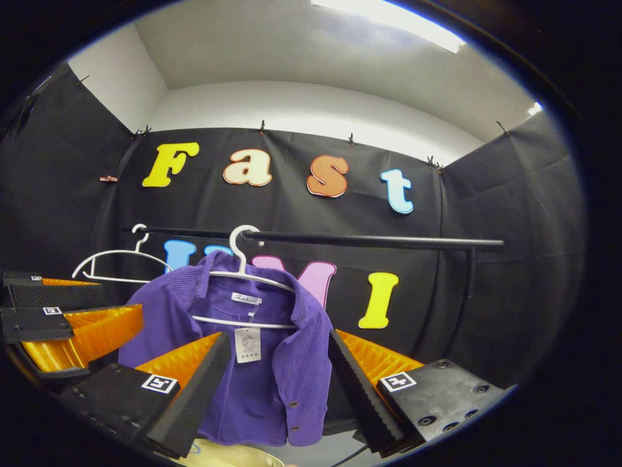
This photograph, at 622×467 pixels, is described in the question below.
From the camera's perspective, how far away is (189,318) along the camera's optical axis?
229 mm

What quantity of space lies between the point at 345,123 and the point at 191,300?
1.73m

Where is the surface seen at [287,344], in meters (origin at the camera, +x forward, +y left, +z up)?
(0.297, 0.032, -0.207)

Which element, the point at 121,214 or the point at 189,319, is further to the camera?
the point at 121,214

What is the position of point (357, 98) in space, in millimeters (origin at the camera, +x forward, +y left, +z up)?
(1609, -524, 1476)

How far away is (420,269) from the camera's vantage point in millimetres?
947

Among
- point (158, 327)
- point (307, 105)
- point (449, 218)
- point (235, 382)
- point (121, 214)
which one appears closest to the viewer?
point (158, 327)

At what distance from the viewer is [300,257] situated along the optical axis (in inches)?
33.29

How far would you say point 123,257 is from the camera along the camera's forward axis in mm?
648

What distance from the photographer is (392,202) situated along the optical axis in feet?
3.24

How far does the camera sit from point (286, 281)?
0.35 metres

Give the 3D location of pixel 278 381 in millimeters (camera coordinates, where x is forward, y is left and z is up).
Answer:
(292, 47, -311)

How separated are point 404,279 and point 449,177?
2.637 ft

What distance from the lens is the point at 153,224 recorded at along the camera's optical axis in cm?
74.7

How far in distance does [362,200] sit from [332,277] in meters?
0.43

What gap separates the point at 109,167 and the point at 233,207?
815mm

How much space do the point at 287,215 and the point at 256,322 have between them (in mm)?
606

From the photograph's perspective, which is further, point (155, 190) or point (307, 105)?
point (307, 105)

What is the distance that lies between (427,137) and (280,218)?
5.725 feet

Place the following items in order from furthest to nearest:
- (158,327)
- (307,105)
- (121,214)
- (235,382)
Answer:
(307,105) > (121,214) > (235,382) > (158,327)

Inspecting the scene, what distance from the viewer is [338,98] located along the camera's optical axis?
5.180 ft

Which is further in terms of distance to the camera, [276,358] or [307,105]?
[307,105]

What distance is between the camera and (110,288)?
0.58 meters
